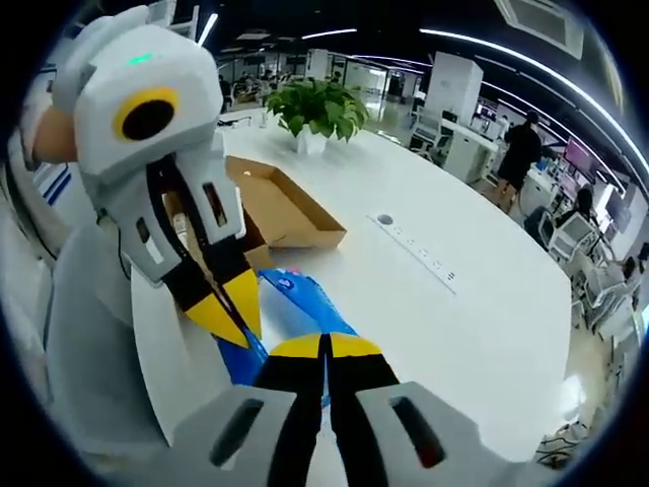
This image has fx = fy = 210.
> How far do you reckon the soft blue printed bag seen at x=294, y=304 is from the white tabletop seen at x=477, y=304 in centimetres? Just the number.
40.3
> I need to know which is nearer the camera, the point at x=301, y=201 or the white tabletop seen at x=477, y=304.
white tabletop seen at x=477, y=304
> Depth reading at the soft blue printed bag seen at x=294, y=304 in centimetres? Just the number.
15.1
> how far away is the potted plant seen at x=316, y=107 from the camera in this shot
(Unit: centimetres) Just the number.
60.7
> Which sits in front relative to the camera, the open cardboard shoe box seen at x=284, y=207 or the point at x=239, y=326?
point at x=239, y=326
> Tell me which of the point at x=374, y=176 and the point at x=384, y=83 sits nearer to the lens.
point at x=374, y=176
